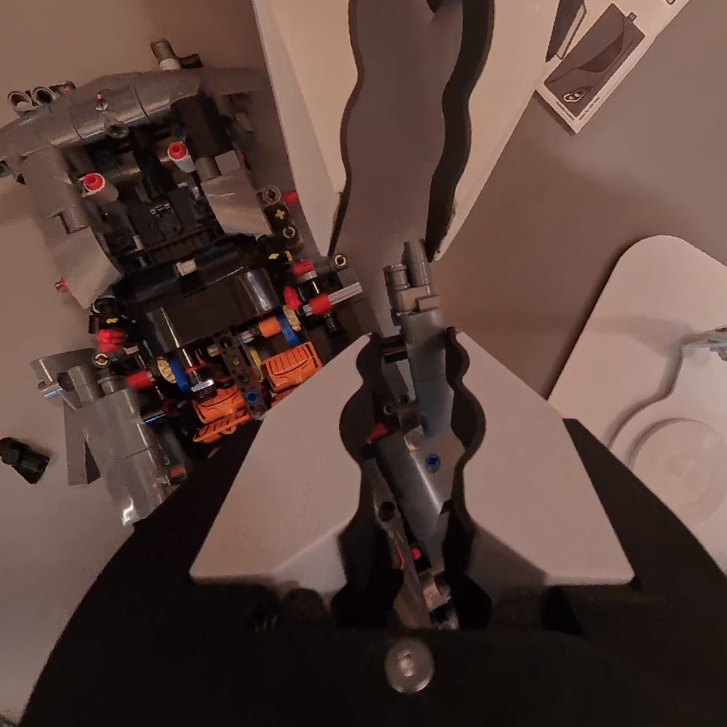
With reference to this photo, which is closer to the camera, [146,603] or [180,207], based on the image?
[146,603]

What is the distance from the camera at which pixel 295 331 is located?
0.186m

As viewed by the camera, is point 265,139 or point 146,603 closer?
point 146,603

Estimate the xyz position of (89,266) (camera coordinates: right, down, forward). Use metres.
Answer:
(-0.094, -0.034, 0.162)

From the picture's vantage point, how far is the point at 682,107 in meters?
0.205

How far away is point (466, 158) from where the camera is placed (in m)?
0.123

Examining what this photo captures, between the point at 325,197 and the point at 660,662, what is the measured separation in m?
0.125

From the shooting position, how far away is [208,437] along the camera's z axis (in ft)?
0.599

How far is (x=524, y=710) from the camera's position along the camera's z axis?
0.140 feet

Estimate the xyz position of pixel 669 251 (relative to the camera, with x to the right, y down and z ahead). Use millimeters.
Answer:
(165, -60, 206)

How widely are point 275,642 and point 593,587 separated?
4.5 centimetres

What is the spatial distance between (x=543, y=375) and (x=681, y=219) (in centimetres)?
11.4

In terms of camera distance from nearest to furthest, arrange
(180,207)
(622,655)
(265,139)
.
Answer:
(622,655) < (180,207) < (265,139)

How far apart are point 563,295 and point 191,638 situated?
21.3cm

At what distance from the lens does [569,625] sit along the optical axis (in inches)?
2.20

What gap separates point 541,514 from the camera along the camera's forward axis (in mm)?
68

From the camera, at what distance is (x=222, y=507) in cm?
7.6
